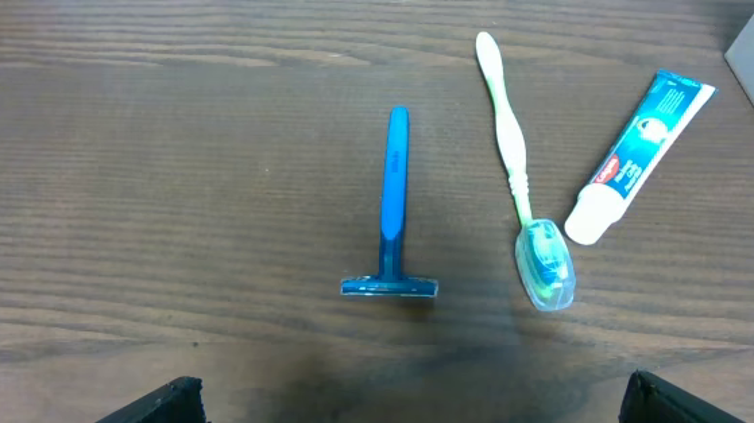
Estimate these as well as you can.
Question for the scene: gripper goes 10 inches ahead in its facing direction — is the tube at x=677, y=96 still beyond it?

no

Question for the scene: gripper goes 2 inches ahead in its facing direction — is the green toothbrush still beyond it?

yes

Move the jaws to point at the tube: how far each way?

6 inches to the right, then 2 inches up

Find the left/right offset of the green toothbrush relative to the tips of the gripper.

2 inches to the right

